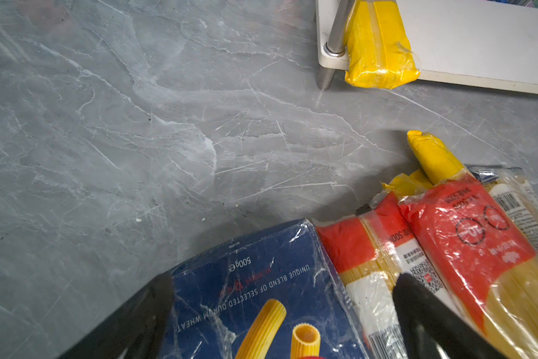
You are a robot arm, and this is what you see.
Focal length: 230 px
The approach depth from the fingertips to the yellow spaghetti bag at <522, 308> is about 4.6 cm.
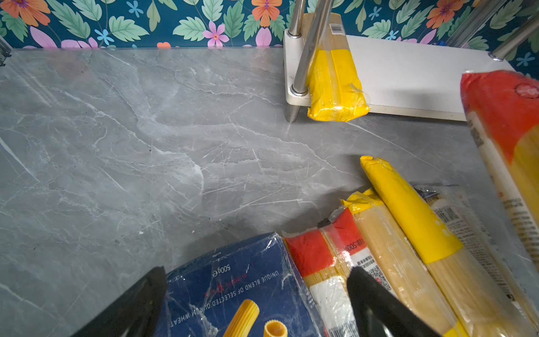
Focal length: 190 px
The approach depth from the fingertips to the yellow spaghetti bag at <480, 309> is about 5.3 cm.
